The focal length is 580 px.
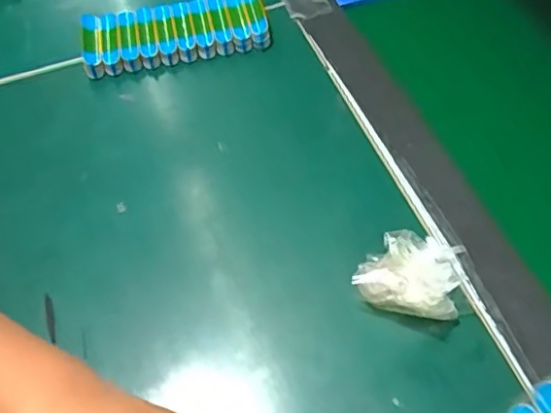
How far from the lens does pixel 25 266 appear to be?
0.381 metres

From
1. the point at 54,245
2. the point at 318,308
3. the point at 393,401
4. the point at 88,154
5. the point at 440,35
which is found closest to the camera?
the point at 393,401

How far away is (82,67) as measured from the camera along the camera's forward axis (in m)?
0.482

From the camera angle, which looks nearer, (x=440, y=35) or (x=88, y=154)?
(x=88, y=154)

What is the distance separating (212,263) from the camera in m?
0.373

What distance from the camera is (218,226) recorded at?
0.390 meters

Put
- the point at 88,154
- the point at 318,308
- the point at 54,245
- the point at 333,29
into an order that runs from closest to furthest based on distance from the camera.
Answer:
the point at 318,308 < the point at 54,245 < the point at 88,154 < the point at 333,29

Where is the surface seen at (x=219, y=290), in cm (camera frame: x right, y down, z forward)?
(-3.5, 5.2, 36.3)

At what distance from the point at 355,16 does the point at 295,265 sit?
10.95 inches

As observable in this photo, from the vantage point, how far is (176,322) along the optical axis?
1.157 ft

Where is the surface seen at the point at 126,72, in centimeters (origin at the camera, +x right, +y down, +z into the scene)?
(-12.4, -11.2, 48.1)

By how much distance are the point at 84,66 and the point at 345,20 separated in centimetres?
22.6

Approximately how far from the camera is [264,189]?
1.321 feet

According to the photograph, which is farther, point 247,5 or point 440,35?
point 440,35

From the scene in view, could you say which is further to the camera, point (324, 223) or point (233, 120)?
point (233, 120)

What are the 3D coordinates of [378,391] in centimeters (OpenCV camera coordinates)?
(5.7, 10.2, 32.6)

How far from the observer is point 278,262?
1.221 ft

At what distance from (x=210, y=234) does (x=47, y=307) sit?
0.111 m

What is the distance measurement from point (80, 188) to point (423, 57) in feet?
1.209

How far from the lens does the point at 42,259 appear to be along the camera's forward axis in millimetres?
385

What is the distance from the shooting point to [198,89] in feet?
1.558

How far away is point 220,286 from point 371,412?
116 millimetres

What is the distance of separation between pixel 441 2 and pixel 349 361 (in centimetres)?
37.4
